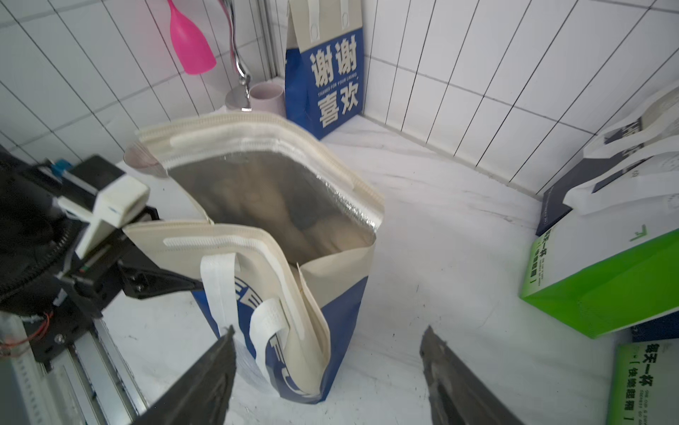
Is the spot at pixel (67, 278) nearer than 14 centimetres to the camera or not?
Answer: no
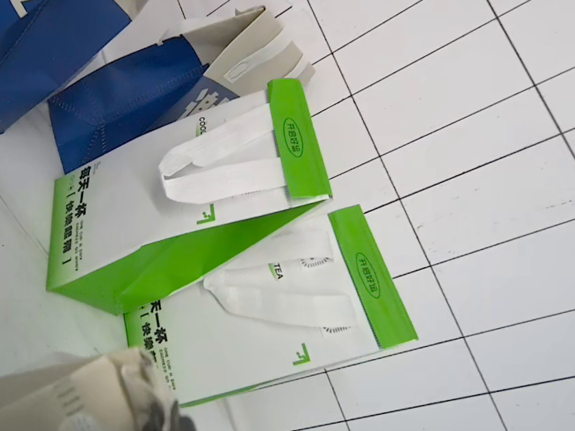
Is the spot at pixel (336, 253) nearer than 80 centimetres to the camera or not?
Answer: yes
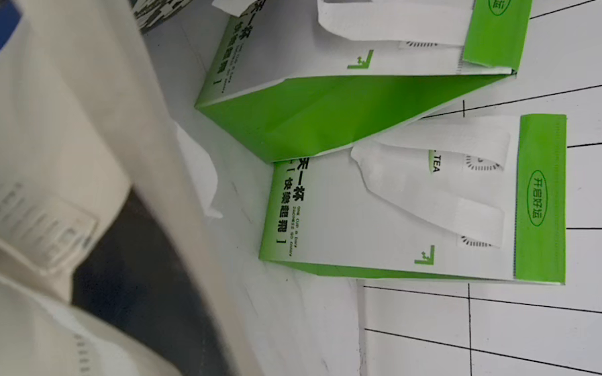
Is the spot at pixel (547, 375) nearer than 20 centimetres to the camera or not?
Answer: no
